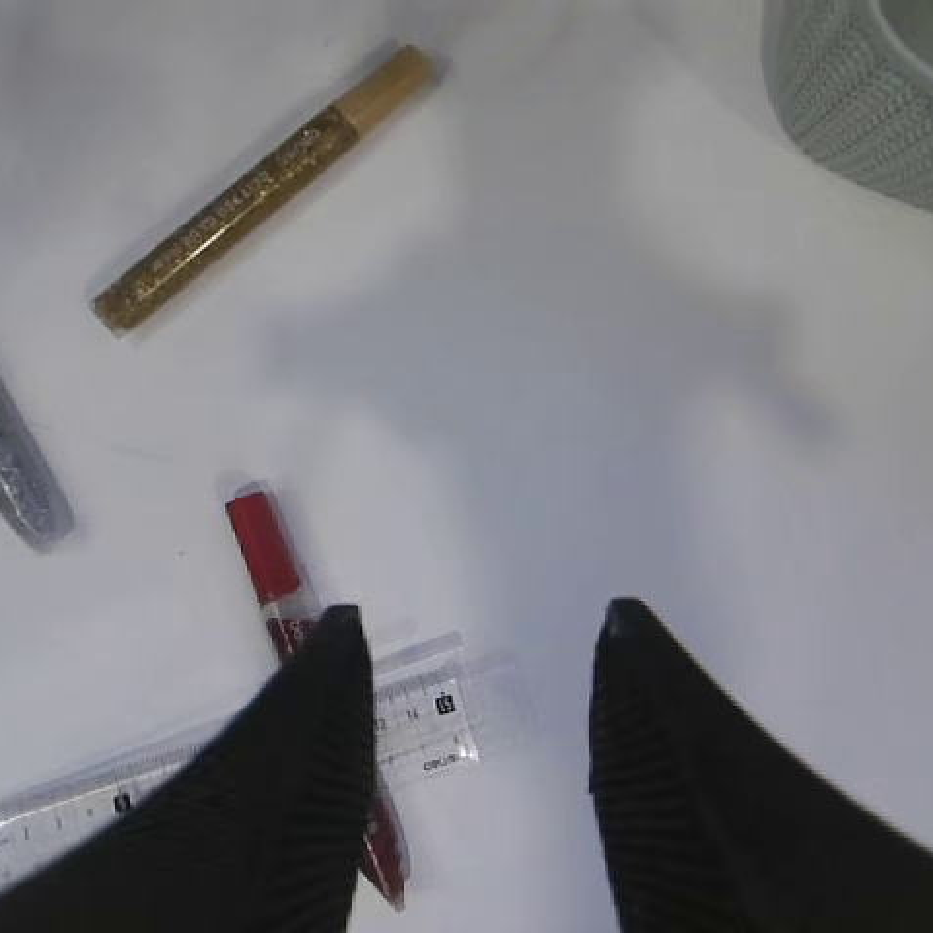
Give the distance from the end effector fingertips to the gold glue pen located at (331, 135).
8.7 in.
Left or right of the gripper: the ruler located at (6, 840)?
Left.
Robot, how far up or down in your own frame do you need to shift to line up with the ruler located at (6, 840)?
6.2 in down.
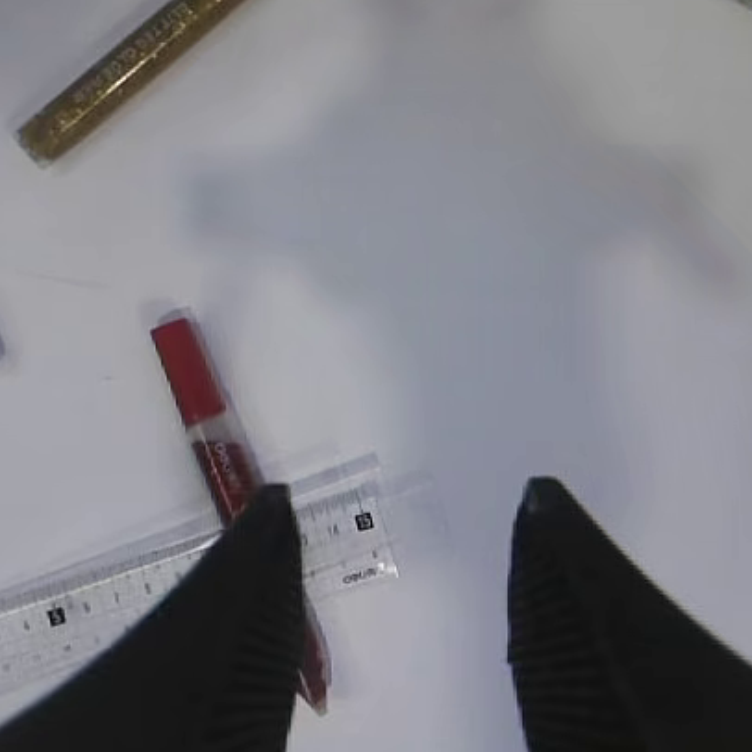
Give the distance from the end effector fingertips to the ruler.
8.3 in.
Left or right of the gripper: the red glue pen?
Left.
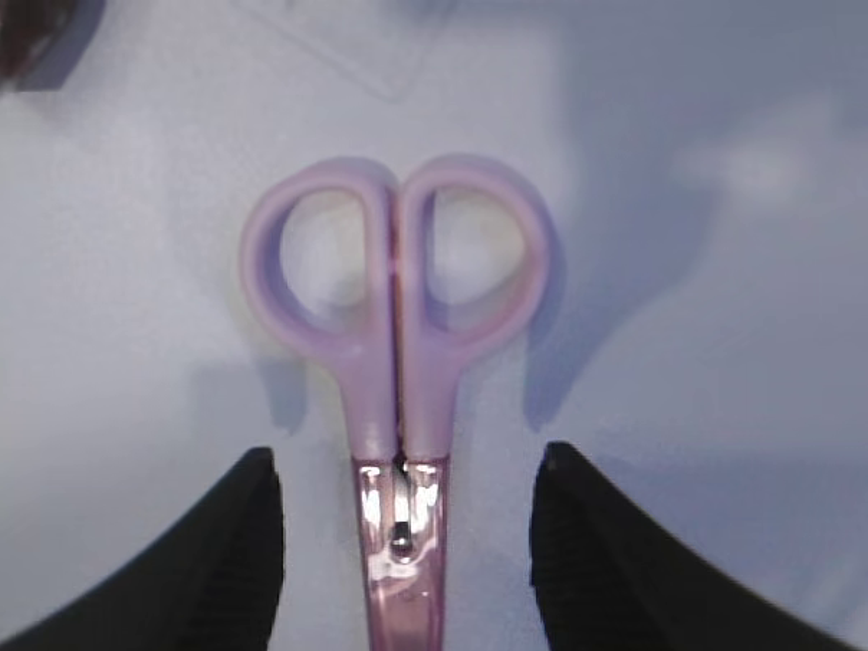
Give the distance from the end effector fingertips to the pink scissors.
0.7 in.
